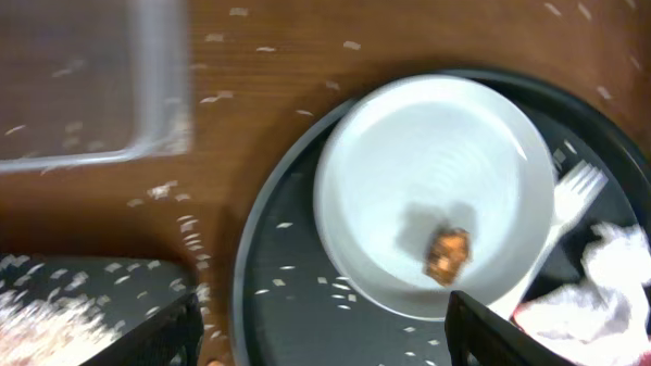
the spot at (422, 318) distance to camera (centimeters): 27
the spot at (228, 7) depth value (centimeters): 29
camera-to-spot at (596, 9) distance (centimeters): 30
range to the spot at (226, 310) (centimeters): 29
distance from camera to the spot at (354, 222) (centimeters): 29
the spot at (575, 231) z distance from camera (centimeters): 30
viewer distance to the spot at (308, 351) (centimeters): 29
